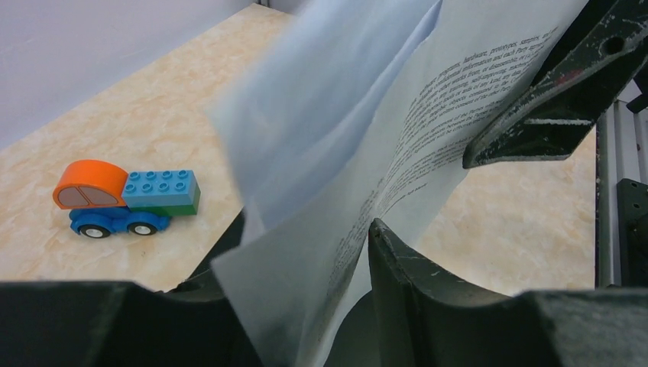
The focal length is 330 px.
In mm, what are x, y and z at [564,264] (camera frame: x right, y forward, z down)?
(265, 369, 92)

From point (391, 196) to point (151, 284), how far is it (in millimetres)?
287

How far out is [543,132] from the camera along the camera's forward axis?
18.1cm

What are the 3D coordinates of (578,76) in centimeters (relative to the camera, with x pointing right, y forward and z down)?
(11.5, 15.1, -5.0)

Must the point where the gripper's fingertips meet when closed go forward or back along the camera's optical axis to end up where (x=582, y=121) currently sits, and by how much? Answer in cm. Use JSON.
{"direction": "forward", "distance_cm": 2.5}

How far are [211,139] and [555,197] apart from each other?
1.538 ft

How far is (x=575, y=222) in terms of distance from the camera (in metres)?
0.407

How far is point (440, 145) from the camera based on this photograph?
0.150 metres

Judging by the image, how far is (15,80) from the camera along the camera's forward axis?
0.419 meters

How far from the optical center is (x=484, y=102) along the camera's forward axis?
0.480 feet

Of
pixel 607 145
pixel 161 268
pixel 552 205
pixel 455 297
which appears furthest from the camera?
pixel 607 145

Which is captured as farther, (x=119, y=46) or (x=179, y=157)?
(x=119, y=46)

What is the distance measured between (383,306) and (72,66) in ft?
1.882

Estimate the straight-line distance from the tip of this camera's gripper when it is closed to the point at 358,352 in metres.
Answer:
0.202

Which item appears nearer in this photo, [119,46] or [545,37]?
[545,37]

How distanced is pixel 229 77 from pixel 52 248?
0.344m

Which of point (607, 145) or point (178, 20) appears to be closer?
point (607, 145)

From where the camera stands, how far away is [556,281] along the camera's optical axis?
0.355 meters

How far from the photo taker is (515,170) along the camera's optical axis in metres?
0.456

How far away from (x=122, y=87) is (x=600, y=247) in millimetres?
696

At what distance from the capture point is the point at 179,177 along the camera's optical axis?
1.107 feet

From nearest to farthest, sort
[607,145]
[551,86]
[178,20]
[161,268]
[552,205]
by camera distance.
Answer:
1. [551,86]
2. [161,268]
3. [552,205]
4. [607,145]
5. [178,20]

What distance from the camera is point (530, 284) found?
0.351m

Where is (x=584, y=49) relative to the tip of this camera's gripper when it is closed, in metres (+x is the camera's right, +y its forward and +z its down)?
(0.117, 0.001, -0.081)

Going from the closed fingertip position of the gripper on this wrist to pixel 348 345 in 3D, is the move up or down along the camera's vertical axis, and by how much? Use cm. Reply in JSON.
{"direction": "down", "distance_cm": 12.9}

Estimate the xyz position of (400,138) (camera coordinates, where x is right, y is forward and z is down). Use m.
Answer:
(0.025, 0.117, -0.016)

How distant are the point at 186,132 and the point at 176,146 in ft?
0.092
